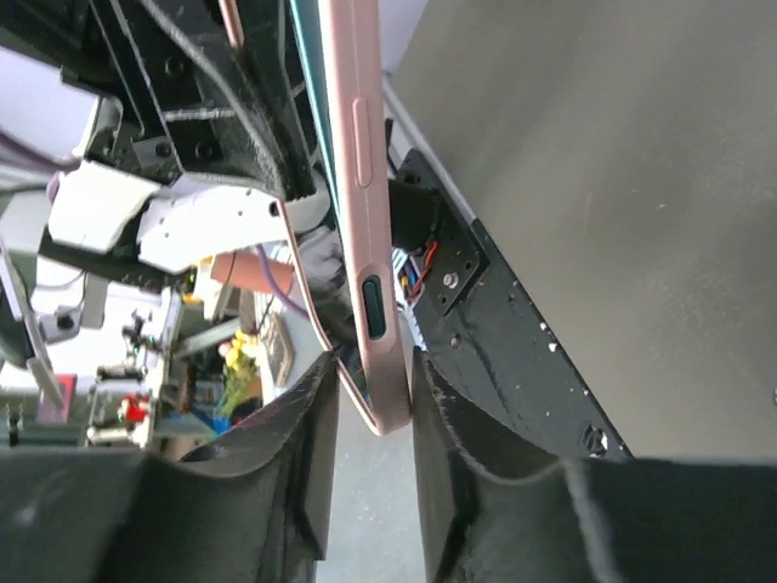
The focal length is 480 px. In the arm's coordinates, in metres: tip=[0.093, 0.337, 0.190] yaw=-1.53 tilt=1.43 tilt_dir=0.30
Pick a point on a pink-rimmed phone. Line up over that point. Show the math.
Pink-rimmed phone: at (349, 21)
Going straight down, the gripper lands at: (697, 408)
Error right in the image ~ 0.074 m (measured parallel to the ground, though from here the point appears left of the landing spot)
Error up in the image ~ 0.037 m
Image right, in the arm's axes = (cos(yaw), sin(yaw)) = (cos(-1.53), sin(-1.53)) = (0.041, -0.999)
Image up, in the arm's axes = (-sin(yaw), cos(yaw)) = (0.999, 0.041)
Move = error right * image right + error up * image up = 0.074 * (0.041, -0.999) + 0.037 * (0.999, 0.041) = (0.040, -0.072) m
Goal = tip + move = (0.093, 0.337) + (0.040, -0.072) = (0.133, 0.265) m
Length of the move = sqrt(0.040**2 + (-0.072)**2) = 0.082 m
Already lined up (within 0.02 m)? 0.082 >= 0.02, so no
